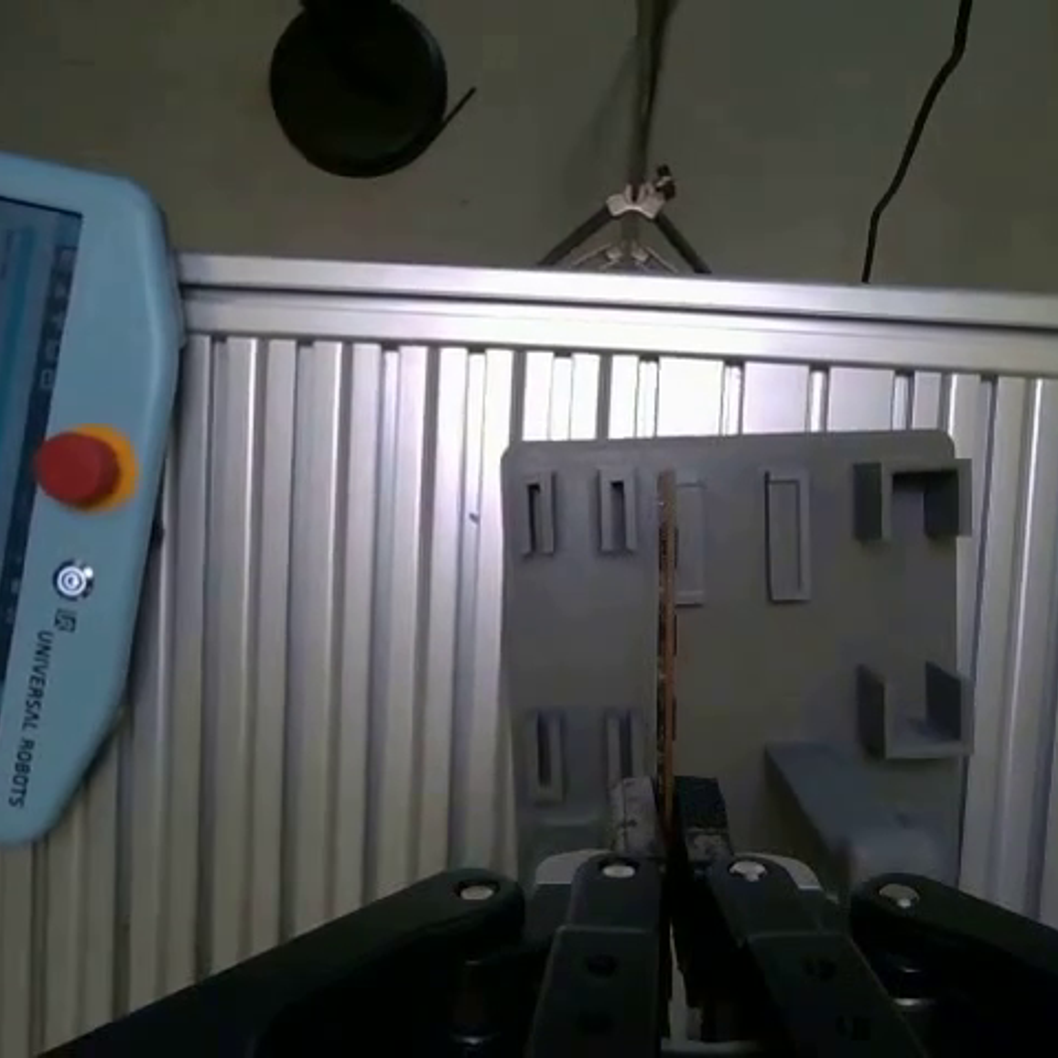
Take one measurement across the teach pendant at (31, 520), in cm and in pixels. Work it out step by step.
Physical size ≈ 28.8 cm
Edges: (31, 162), (31, 838)
Size in the image = 838 − 162 = 676 px
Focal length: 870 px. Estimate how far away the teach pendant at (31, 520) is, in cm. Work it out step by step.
Depth = focal length × physical size / size in the image = 870 × 28.8 / 676 = 37.1 cm
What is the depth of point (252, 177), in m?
1.204
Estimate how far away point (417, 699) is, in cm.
40.6
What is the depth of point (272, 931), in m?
0.403
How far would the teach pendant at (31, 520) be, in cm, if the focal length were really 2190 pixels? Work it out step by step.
Depth = focal length × physical size / size in the image = 2190 × 28.8 / 676 = 93.3 cm
